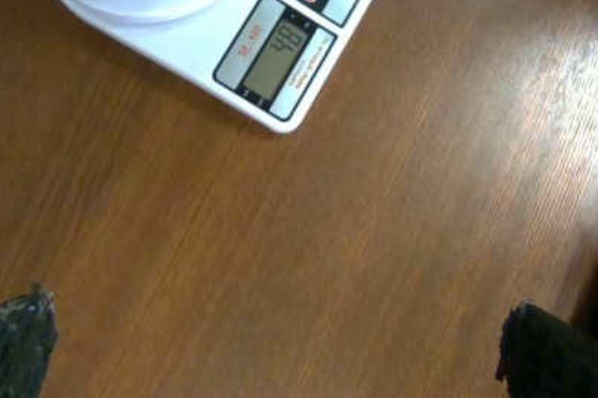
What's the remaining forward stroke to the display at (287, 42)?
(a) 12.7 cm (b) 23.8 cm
b
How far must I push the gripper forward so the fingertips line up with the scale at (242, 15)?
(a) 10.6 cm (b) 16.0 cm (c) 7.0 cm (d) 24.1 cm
d
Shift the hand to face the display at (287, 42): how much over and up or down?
0.1 cm to the right, 0.2 cm up
